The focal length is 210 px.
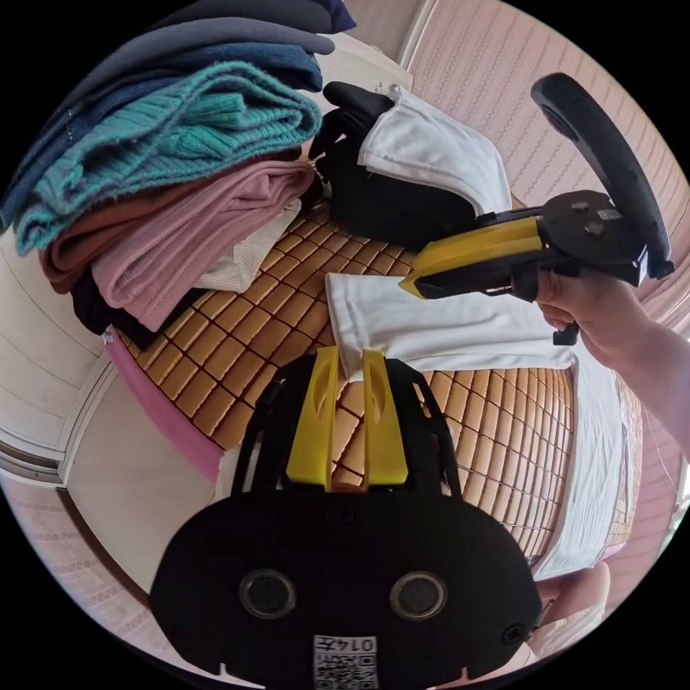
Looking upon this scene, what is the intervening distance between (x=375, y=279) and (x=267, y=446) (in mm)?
214

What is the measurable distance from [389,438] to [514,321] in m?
0.330

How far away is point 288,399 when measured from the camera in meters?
0.084

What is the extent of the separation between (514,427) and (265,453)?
272mm

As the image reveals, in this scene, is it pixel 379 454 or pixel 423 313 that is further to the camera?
pixel 423 313

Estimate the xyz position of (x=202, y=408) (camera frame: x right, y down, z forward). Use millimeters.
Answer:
(-119, 52, 149)

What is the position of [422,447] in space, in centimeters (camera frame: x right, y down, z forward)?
(2.7, 3.6, 6.7)

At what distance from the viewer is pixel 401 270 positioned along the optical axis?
269mm

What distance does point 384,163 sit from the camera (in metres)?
0.150

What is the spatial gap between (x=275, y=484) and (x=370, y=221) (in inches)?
11.33

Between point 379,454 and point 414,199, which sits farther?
point 414,199

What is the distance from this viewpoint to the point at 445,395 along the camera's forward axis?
0.196 metres

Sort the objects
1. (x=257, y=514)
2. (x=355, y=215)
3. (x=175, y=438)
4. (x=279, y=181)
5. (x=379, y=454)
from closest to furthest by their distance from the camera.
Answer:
(x=257, y=514) → (x=379, y=454) → (x=175, y=438) → (x=279, y=181) → (x=355, y=215)

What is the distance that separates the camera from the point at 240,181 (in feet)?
0.466

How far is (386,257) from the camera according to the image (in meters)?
0.275

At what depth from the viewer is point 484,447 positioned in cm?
17.7

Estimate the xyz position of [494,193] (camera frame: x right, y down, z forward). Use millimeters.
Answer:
(180, -186, 178)

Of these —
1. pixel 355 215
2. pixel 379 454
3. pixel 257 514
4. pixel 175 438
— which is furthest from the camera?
pixel 355 215

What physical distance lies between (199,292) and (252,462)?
0.645ft

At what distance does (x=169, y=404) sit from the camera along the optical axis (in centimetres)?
14.4

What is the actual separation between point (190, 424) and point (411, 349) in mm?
215

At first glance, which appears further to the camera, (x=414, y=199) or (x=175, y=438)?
(x=414, y=199)

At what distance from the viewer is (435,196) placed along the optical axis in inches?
6.82
